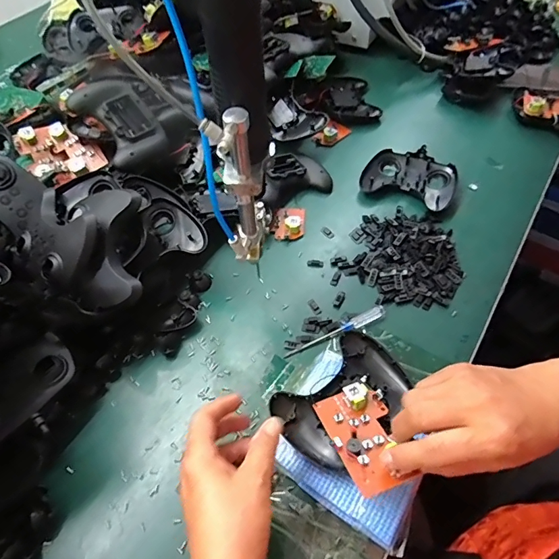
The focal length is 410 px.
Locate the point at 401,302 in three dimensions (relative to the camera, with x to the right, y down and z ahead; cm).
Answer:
(13.6, 2.5, 46.3)

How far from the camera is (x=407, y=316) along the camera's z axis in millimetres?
455

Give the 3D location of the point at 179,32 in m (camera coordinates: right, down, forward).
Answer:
(-0.060, -0.147, 0.246)

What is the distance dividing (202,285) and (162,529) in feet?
0.824

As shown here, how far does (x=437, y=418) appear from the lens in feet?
0.909

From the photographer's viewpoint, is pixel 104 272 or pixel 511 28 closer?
pixel 104 272

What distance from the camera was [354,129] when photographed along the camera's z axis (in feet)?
2.195

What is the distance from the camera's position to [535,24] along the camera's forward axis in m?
0.765

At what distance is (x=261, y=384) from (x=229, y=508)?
161 millimetres

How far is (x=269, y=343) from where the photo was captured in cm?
44.8

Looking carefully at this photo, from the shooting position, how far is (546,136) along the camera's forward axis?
24.57 inches

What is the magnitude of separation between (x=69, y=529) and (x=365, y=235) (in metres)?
0.431

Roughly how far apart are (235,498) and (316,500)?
10.8 cm

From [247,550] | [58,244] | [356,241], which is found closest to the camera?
[247,550]

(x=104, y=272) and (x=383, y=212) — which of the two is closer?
(x=104, y=272)

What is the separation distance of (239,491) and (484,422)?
0.167 metres

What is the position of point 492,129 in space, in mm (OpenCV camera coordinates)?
(326, -229, 632)

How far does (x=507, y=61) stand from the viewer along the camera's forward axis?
2.230 ft

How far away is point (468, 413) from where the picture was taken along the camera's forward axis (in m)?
0.275

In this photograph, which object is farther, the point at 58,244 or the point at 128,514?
the point at 58,244

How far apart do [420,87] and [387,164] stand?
0.219 meters

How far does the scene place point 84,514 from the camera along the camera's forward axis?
1.189 ft

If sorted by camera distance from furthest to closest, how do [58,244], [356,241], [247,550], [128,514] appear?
[356,241], [58,244], [128,514], [247,550]
